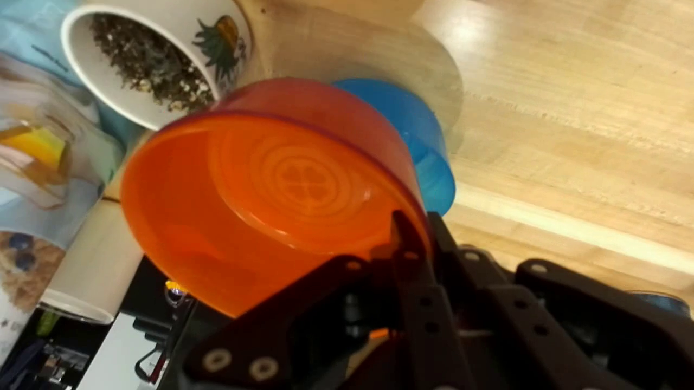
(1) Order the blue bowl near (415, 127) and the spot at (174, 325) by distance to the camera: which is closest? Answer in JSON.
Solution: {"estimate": "blue bowl near (415, 127)"}
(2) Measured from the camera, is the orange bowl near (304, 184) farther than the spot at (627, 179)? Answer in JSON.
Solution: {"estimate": false}
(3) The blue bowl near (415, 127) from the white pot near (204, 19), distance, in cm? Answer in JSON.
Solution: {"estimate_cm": 11.9}
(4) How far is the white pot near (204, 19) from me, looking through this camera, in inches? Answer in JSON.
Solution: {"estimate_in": 7.7}
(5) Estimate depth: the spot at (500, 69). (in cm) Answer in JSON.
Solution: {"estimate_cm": 21.5}
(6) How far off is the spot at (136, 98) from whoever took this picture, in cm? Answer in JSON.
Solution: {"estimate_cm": 24.0}
